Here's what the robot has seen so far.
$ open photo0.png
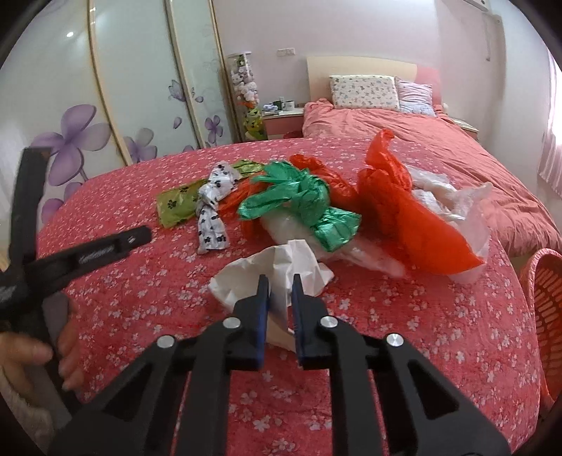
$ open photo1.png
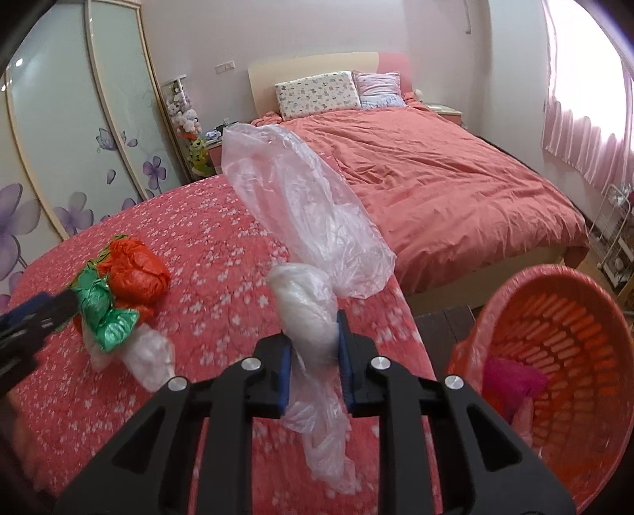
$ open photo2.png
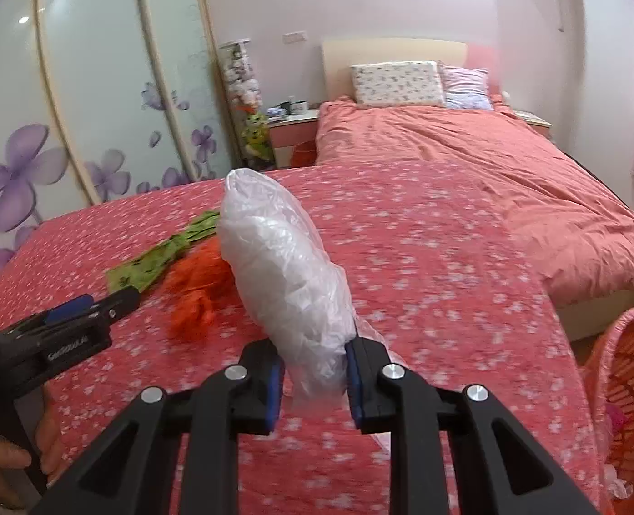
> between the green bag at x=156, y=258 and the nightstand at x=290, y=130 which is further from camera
The nightstand
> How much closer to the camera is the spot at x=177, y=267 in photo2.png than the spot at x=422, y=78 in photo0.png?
1.19 m
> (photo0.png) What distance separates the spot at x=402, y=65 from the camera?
1.46 m
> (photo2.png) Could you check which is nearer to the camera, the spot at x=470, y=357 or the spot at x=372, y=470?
The spot at x=372, y=470
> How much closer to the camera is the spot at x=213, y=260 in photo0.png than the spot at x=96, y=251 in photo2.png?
0.15 m
